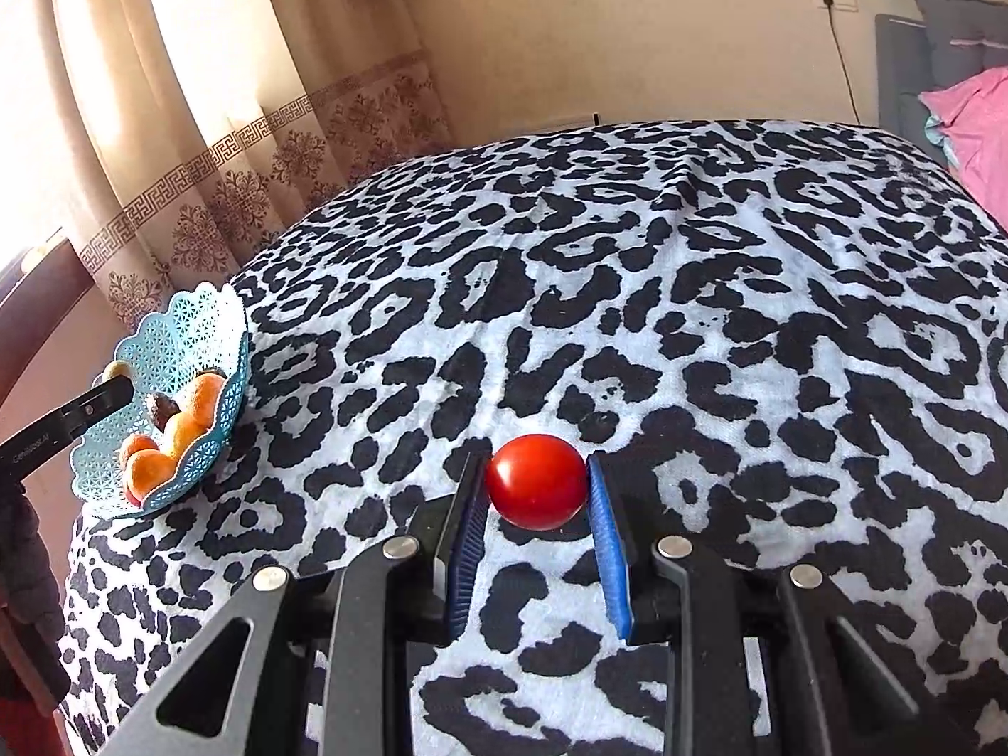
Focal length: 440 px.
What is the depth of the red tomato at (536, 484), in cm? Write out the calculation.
Physical size ≈ 2.6 cm
Endpoints: (536, 434), (536, 530)
Apparent size = 530 − 434 = 96 px
Distance = focal length × physical size / apparent size = 440 × 2.6 / 96 = 11.9 cm
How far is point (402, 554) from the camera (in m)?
0.073
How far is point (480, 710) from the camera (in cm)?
11.8
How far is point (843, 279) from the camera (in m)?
0.210
